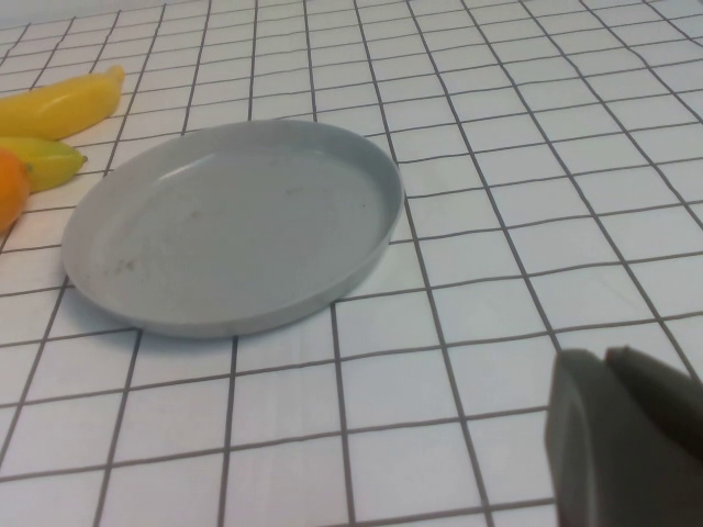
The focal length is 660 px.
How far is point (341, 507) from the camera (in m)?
0.250
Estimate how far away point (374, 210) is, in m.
0.387
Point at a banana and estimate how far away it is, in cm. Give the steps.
Pixel: (52, 112)
Edge pixels: (56, 84), (71, 134)
Apparent size = √((71 − 56)² + (134 − 84)²) = 52 px
Actual size ≈ 3.7 cm
Distance = focal length × actual size / apparent size = 660 × 3.7 / 52 = 47.0 cm
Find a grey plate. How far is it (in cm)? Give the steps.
Pixel: (233, 230)
Edge pixels: (63, 260), (402, 199)
Apparent size = √((402 − 63)² + (260 − 199)²) = 344 px
Actual size ≈ 18.7 cm
Distance = focal length × actual size / apparent size = 660 × 18.7 / 344 = 35.9 cm
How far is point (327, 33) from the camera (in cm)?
60.8
